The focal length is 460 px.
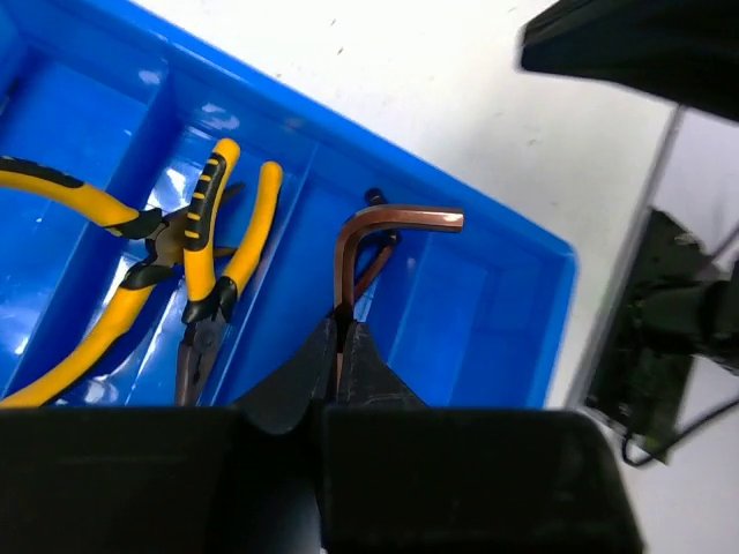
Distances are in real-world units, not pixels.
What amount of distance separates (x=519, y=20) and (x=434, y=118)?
13.3 cm

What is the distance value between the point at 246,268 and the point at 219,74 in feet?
0.329

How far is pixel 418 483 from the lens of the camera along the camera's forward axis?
0.101 feet

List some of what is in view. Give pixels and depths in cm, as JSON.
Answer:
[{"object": "hex key", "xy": [404, 217], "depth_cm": 11.5}, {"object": "blue tray", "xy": [462, 312], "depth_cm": 33.4}]

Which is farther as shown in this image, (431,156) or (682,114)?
(682,114)

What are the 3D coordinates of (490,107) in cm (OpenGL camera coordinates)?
(10.5, 14.1, -36.6)

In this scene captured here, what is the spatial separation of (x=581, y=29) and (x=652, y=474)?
407mm

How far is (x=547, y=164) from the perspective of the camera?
383 mm

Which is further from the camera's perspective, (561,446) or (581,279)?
(581,279)

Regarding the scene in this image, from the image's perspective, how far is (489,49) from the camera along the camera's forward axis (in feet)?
1.218

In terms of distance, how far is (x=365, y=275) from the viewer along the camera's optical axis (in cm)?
28.8

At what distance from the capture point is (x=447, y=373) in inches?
12.82

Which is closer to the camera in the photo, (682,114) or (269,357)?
(269,357)

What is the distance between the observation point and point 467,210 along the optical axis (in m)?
0.261

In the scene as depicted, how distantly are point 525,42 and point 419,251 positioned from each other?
0.461 ft

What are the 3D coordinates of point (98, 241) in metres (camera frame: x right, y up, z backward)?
(-0.127, 0.019, -0.219)

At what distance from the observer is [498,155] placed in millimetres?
366

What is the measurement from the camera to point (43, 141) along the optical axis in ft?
0.823
